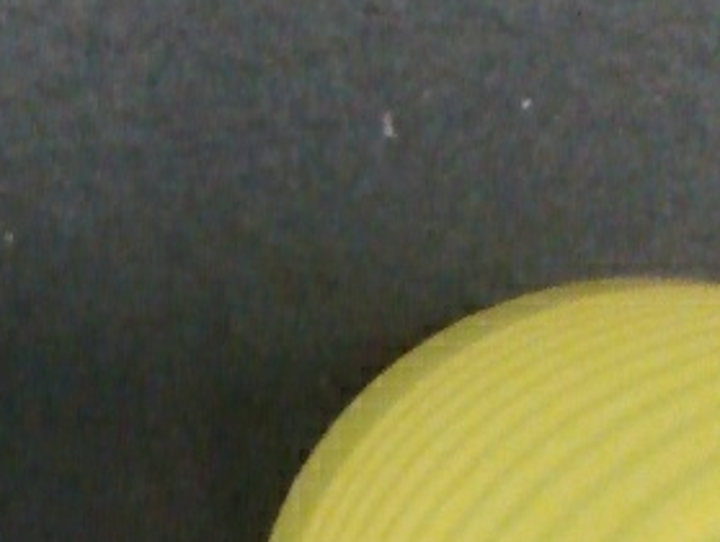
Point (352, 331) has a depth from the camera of 155 mm.
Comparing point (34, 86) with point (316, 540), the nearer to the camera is point (316, 540).
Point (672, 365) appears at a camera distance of 104 mm.
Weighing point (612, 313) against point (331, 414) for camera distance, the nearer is point (612, 313).
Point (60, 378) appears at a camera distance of 153 mm.
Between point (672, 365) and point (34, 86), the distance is 77 mm.
